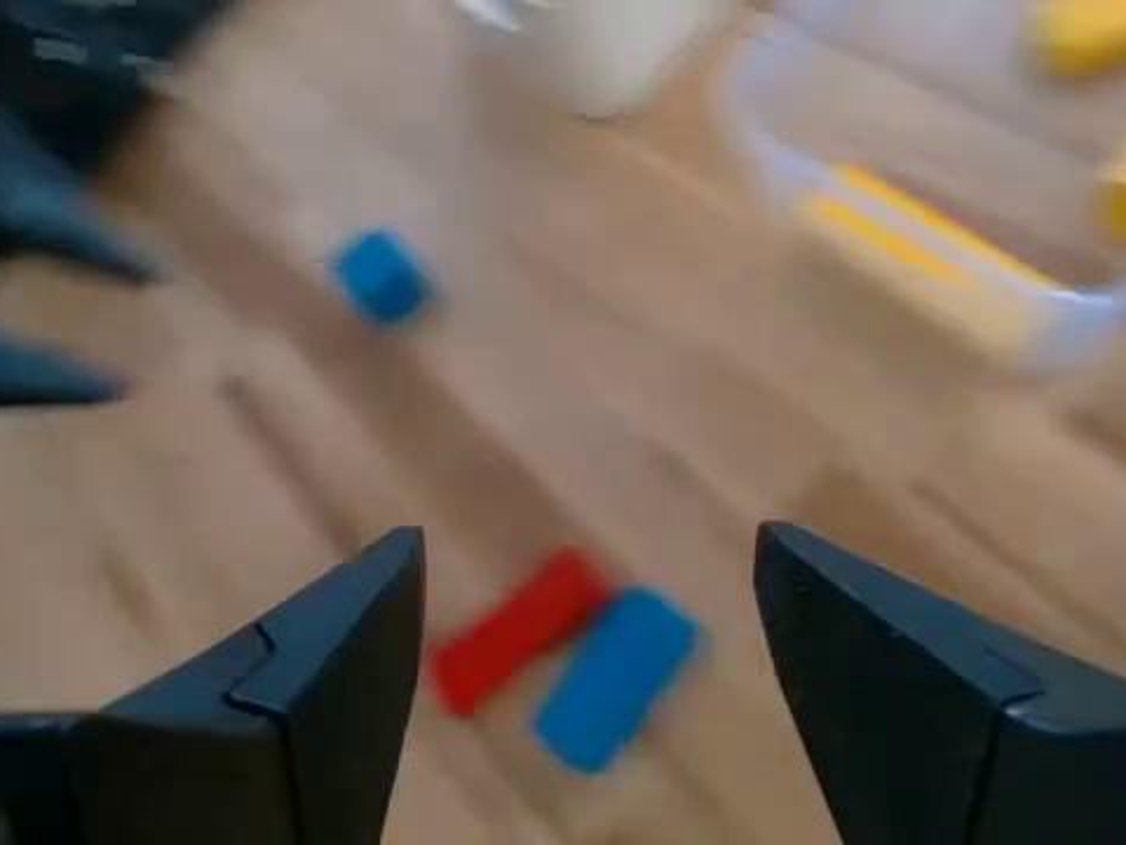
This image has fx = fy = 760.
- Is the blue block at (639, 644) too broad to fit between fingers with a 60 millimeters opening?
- no
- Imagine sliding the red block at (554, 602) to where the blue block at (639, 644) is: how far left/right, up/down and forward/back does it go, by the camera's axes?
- 27 millimeters right, 8 millimeters down, 27 millimeters back
